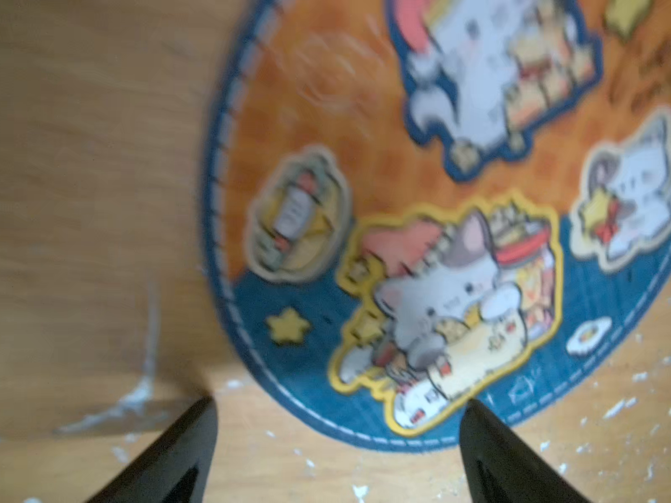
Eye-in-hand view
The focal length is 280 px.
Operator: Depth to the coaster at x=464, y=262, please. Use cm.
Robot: 9.7
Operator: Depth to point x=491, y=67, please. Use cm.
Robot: 7.6
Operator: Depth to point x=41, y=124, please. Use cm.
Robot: 6.2
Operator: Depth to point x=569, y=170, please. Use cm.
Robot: 9.4
